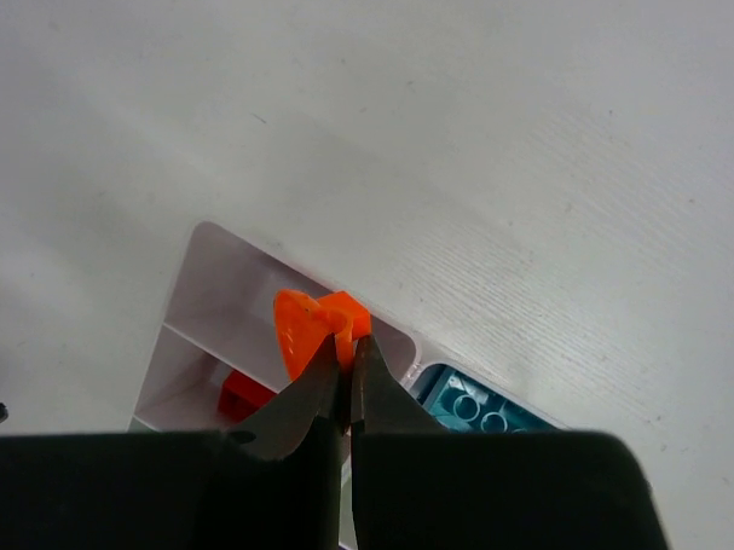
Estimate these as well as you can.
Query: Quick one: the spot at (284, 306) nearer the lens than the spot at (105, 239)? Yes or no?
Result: Yes.
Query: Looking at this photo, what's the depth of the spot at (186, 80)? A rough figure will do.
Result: 31 cm.
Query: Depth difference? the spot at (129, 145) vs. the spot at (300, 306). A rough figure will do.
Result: 16 cm.
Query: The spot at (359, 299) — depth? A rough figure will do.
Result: 30 cm.
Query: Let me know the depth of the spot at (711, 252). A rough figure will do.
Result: 30 cm.
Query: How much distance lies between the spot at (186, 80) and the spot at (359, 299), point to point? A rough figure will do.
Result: 18 cm.
